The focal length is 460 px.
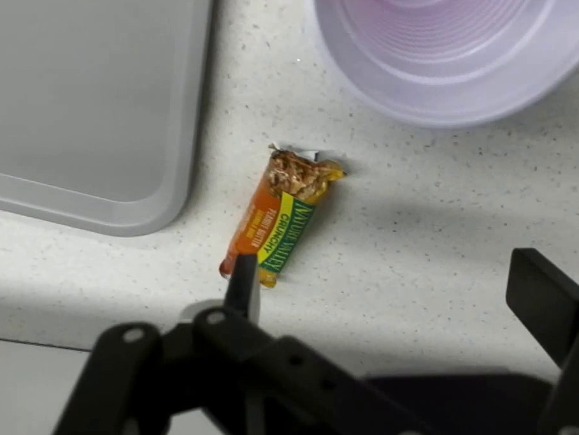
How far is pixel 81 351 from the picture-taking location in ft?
1.480

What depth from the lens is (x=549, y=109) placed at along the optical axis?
26.9 cm

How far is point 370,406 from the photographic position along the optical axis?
0.077 metres

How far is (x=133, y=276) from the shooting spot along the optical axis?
38.4 cm

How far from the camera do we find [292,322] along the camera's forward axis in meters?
0.394

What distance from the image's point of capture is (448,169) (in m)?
0.298

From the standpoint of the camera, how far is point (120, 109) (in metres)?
0.295

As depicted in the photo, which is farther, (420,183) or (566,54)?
(420,183)

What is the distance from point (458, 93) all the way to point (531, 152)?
144 millimetres

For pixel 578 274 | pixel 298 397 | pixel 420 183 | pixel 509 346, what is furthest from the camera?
pixel 509 346

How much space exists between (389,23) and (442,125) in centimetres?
7.1

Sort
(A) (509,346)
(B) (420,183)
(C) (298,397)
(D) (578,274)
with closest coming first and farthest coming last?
1. (C) (298,397)
2. (B) (420,183)
3. (D) (578,274)
4. (A) (509,346)

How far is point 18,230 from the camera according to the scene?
369mm

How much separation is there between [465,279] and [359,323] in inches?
3.68

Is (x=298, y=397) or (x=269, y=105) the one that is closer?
(x=298, y=397)

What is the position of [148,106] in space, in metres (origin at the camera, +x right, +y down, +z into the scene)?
(-0.088, -0.069, 0.291)

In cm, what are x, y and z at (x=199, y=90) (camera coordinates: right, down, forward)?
(-5.2, -7.3, 26.8)

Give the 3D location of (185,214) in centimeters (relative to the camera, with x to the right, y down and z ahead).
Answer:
(-7.6, -0.2, 34.1)

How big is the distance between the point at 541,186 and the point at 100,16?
0.938 ft

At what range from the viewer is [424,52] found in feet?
0.640

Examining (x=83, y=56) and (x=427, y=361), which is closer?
(x=83, y=56)

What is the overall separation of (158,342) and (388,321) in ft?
0.991

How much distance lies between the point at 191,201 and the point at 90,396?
253 millimetres
